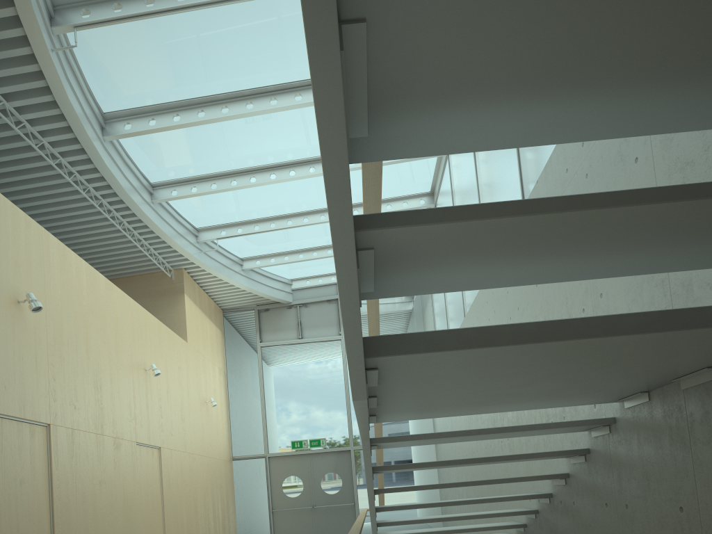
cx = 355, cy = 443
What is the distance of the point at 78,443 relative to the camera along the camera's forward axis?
6.49 meters

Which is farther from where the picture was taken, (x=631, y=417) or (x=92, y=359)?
(x=92, y=359)

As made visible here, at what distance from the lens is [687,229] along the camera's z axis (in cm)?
147

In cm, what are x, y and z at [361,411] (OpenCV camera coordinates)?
(2, -12, 224)

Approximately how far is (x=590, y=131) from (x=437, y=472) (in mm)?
12428

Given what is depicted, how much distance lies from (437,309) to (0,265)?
785 centimetres

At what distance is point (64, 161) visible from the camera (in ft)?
23.4

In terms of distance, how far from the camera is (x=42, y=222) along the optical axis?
28.2 ft

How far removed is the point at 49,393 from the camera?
5.99m

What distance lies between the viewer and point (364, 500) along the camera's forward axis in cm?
1356

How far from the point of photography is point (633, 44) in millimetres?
1035

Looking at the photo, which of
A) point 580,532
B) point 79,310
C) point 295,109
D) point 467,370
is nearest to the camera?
point 467,370

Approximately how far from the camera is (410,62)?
1.03 meters

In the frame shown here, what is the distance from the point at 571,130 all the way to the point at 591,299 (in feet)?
9.13

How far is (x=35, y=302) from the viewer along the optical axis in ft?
18.1

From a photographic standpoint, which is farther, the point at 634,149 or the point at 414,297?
the point at 414,297

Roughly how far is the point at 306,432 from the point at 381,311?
3352mm

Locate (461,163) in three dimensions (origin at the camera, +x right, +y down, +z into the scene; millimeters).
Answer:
(1410, -3758, 7906)

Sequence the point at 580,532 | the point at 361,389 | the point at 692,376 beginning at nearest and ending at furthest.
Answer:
the point at 361,389 → the point at 692,376 → the point at 580,532

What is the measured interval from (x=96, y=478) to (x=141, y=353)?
2.44 metres

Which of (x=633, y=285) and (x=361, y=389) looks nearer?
(x=361, y=389)

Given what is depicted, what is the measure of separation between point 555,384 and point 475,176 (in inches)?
212

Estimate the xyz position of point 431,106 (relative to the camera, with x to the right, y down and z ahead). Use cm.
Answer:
(15, -66, 116)
